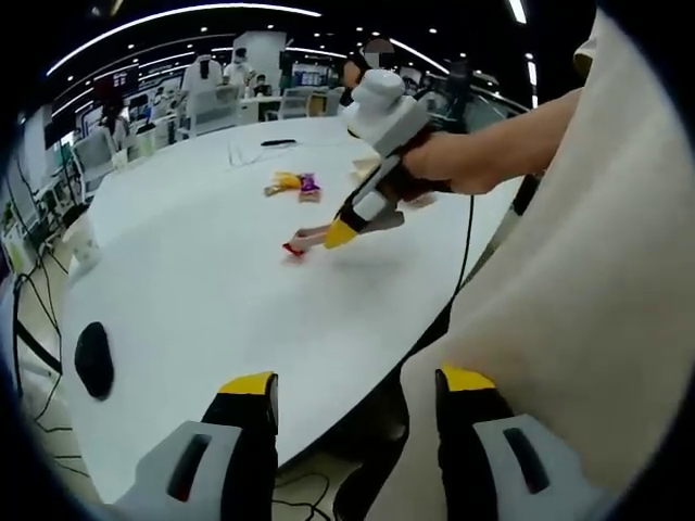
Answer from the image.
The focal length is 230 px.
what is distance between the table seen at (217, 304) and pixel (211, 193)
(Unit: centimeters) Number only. 29.5
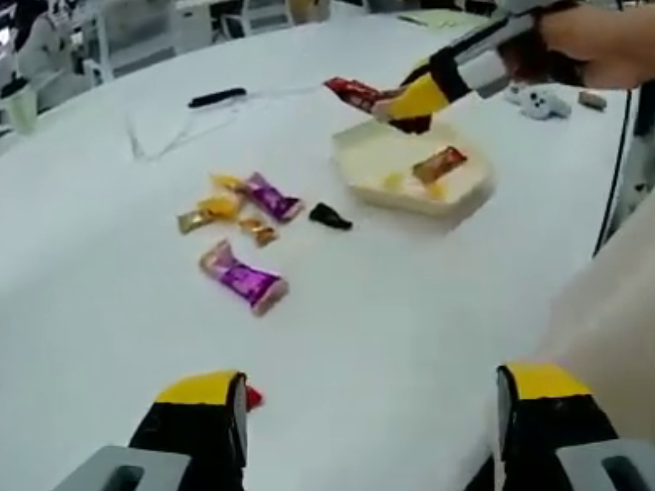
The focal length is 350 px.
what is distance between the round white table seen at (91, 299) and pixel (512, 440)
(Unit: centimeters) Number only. 38.5
